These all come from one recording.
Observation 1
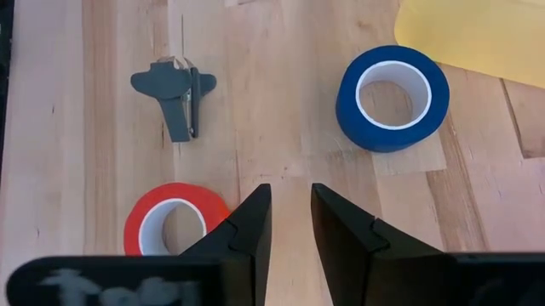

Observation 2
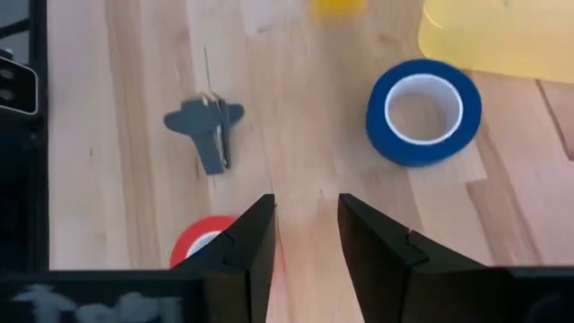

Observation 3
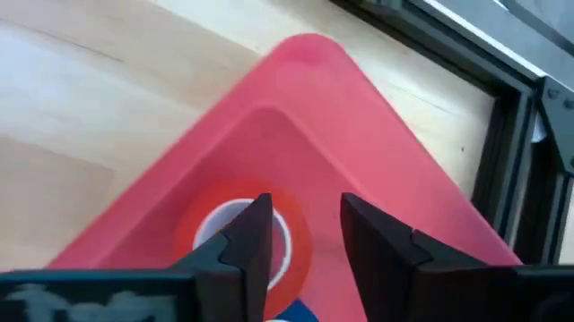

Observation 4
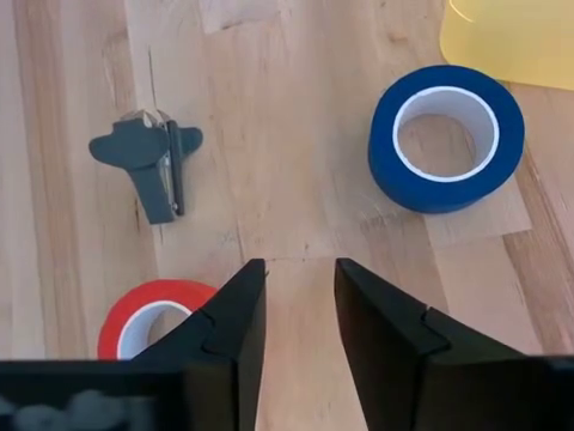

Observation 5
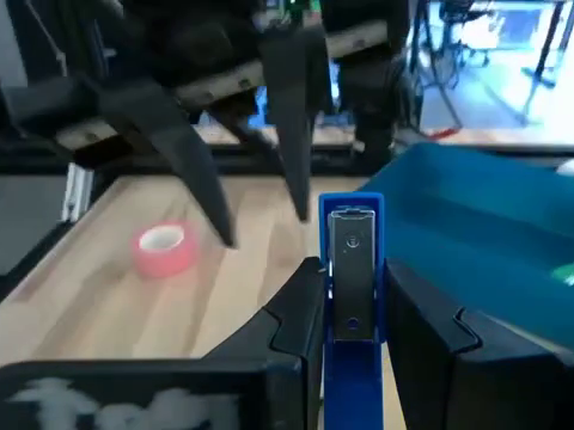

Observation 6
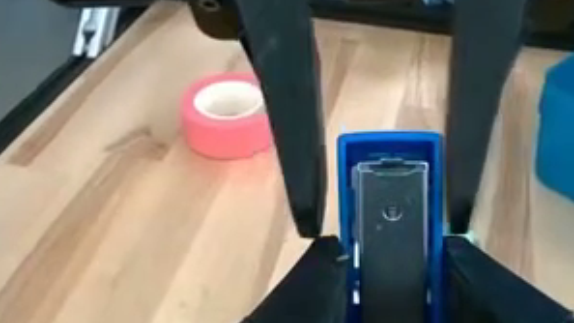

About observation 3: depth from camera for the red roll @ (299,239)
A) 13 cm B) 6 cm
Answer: A
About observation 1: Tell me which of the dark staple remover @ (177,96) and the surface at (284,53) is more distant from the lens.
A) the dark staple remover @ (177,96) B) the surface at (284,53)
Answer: B
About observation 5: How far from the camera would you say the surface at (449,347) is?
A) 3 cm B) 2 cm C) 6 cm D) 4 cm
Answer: C
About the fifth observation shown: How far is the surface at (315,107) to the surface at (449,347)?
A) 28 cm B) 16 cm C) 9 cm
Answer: B
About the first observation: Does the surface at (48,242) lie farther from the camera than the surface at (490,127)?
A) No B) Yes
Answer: B
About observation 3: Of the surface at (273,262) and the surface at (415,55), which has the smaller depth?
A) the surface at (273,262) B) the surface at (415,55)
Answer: A
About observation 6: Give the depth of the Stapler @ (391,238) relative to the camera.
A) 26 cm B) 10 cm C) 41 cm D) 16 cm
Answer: B
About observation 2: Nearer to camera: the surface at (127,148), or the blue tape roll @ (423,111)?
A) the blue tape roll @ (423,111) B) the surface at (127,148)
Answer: A
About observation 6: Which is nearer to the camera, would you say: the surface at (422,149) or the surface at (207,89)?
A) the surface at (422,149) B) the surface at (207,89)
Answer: A
